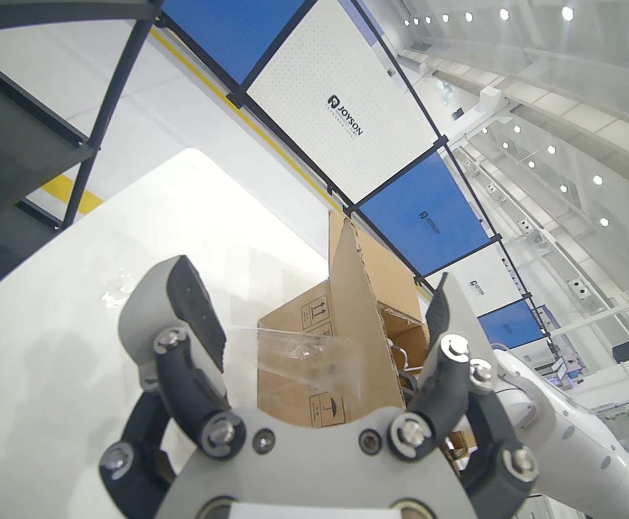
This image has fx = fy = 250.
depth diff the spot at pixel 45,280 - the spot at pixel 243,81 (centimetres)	-186
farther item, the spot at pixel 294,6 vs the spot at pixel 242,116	spot at pixel 242,116
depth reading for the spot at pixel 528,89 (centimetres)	441
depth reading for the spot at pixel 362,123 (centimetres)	227
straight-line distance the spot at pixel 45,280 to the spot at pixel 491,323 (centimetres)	494
